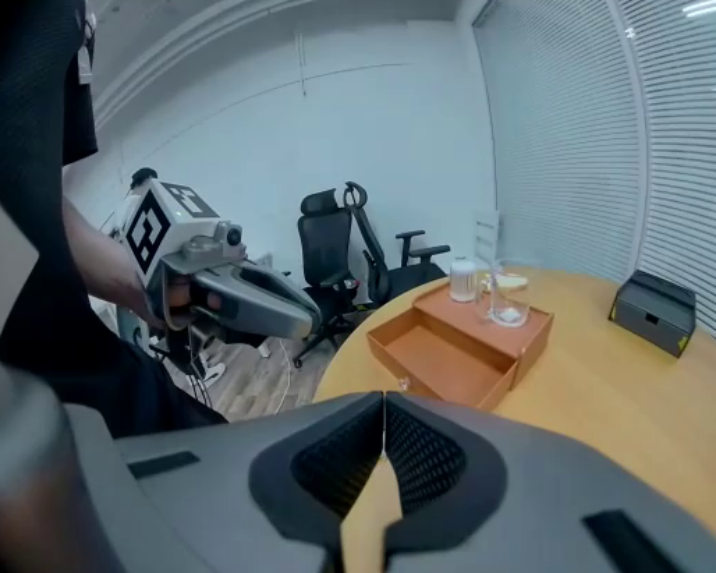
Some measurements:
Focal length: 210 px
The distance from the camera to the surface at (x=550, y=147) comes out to 67 centimetres.
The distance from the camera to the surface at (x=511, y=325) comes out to 29 centimetres.
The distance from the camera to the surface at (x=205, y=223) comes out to 17 centimetres.
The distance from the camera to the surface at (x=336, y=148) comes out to 153 centimetres.
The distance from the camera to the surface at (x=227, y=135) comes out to 154 centimetres.
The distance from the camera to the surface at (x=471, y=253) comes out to 171 centimetres.
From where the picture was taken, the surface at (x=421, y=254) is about 112 centimetres away.
